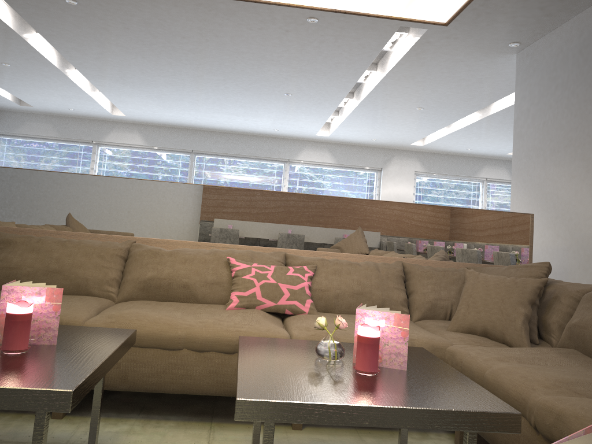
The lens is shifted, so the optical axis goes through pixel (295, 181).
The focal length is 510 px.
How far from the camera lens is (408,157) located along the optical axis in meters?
9.72

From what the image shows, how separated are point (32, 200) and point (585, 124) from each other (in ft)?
11.5

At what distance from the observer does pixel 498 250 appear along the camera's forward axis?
3.02m

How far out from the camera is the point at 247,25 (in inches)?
171

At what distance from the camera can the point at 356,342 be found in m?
1.52

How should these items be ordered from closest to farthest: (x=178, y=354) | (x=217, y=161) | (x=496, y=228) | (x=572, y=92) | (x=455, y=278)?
(x=178, y=354) → (x=455, y=278) → (x=496, y=228) → (x=572, y=92) → (x=217, y=161)

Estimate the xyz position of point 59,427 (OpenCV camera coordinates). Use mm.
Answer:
(-871, 904, 1880)

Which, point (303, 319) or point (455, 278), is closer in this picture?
point (303, 319)

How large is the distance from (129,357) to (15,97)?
7759mm

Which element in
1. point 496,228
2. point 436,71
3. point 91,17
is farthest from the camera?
point 436,71

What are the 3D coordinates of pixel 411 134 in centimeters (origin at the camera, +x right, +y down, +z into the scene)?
(187, -76, 830)

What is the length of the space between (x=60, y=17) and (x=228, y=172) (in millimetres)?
5116

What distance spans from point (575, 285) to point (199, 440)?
172cm

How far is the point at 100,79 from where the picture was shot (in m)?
6.47

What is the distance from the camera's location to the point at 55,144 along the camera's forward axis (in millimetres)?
9242

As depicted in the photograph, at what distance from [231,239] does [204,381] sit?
1002 millimetres

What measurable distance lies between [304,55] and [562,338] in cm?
360

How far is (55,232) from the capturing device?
109 inches

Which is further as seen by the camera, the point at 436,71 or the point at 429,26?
the point at 436,71

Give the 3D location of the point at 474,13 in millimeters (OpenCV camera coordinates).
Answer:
(1328, -1248, 3792)

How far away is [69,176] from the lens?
281 cm

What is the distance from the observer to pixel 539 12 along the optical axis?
3.69 metres

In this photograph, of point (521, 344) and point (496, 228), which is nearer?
point (521, 344)
